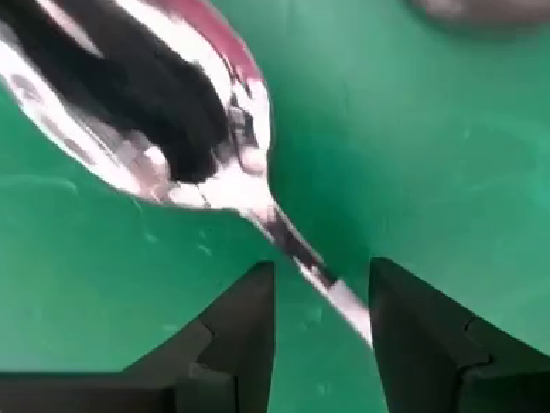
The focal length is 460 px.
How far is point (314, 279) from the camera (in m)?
0.113
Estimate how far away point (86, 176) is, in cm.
11.0
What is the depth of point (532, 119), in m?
0.110
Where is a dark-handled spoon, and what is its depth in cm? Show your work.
Position in the image: (147, 95)
Opposite edges: (133, 195), (247, 47)
Span in pixels = √((247 − 133)² + (195 − 47)²) = 187 px
Actual span ≈ 4.2 cm
Distance from the camera = focal length × actual span ÷ span in pixels = 460 × 4.2 ÷ 187 = 10.3 cm
